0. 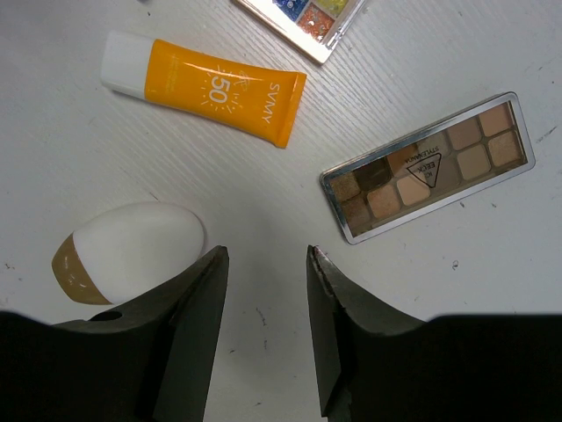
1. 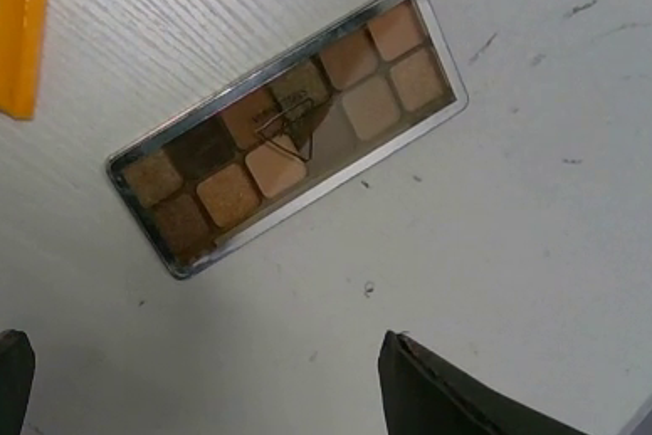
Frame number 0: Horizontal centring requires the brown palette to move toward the left.
